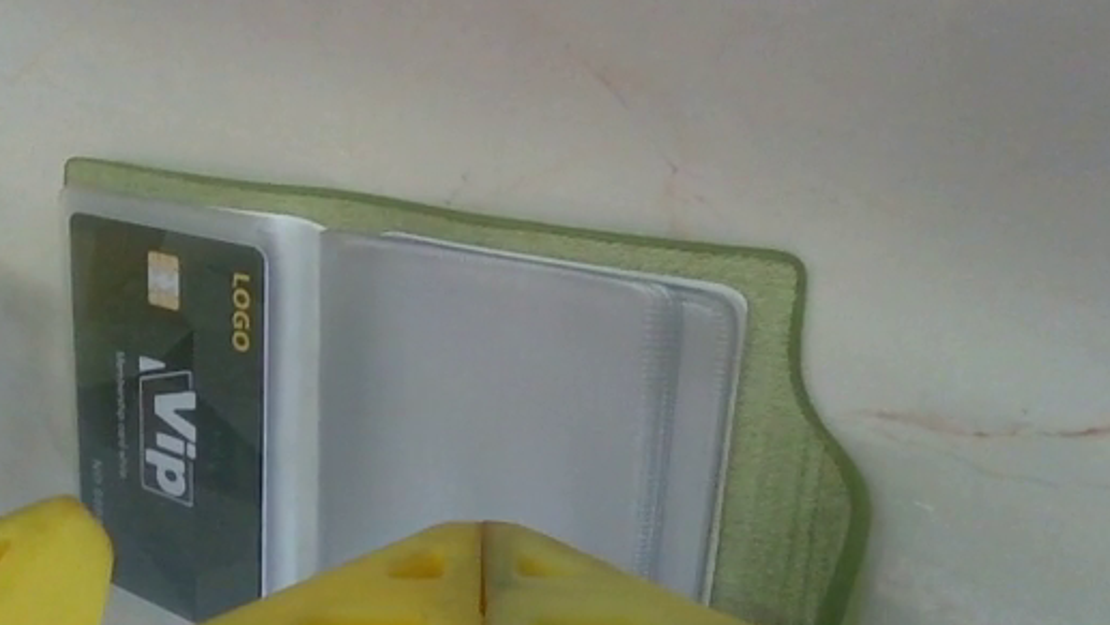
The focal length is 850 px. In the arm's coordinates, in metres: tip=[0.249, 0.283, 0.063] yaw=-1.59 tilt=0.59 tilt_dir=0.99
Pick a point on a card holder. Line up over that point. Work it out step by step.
Card holder: at (765, 391)
Where the gripper would land: (632, 428)
Offset right in the picture ≈ 0.020 m
Offset up in the picture ≈ 0.009 m
Picture right, in the arm's axes = (cos(yaw), sin(yaw)) = (cos(-1.59), sin(-1.59)) = (-0.019, -1.000)
Picture up, in the arm's axes = (-sin(yaw), cos(yaw)) = (1.000, -0.019)
Move = offset right · picture right + offset up · picture up = 0.020 · (-0.019, -1.000) + 0.009 · (1.000, -0.019) = (0.009, -0.020) m
Target = tip + move = (0.249, 0.283) + (0.009, -0.020) = (0.258, 0.263) m
Distance to move = √(0.009² + (-0.020)²) = 0.022 m
Already lined up (within 0.02 m)? 0.022 ≥ 0.02, so no
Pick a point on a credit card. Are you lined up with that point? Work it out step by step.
Credit card: at (170, 391)
Where the gripper would land: (632, 428)
Offset right in the picture ≈ -0.093 m
Offset up in the picture ≈ -0.006 m, ignoring height (the point only appears above the landing spot because of the viewpoint)
Picture right, in the arm's axes = (cos(yaw), sin(yaw)) = (cos(-1.59), sin(-1.59)) = (-0.019, -1.000)
Picture up, in the arm's axes = (-sin(yaw), cos(yaw)) = (1.000, -0.019)
Move = offset right · picture right + offset up · picture up = -0.093 · (-0.019, -1.000) + (-0.006) · (1.000, -0.019) = (-0.004, 0.093) m
Target = tip + move = (0.249, 0.283) + (-0.004, 0.093) = (0.245, 0.376) m
Distance to move = √((-0.004)² + 0.093²) = 0.093 m
Lined up (within 0.02 m)? 0.093 ≥ 0.02, so no
